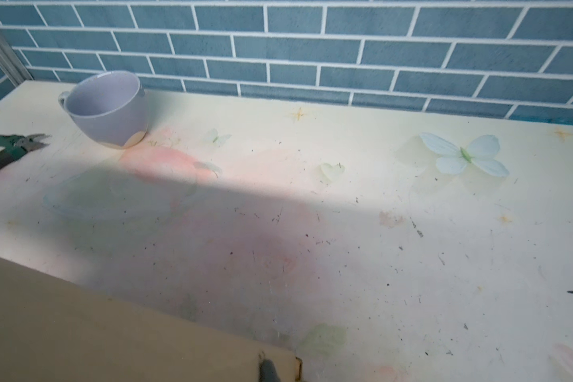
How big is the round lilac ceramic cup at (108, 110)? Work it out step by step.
Real size ≈ 12.8 cm
Opposite edges: (92, 77), (127, 147)
Size in pixels = √((127 − 92)² + (147 − 77)²) = 78 px
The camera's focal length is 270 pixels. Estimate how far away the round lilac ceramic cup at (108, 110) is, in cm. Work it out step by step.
Depth = focal length × real size / size in pixels = 270 × 12.8 / 78 = 44.3 cm
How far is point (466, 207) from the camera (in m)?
0.340
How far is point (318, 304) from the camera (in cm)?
28.9
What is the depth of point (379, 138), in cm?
42.2
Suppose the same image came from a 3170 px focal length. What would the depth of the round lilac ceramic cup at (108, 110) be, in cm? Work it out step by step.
Depth = focal length × real size / size in pixels = 3170 × 12.8 / 78 = 520.2 cm
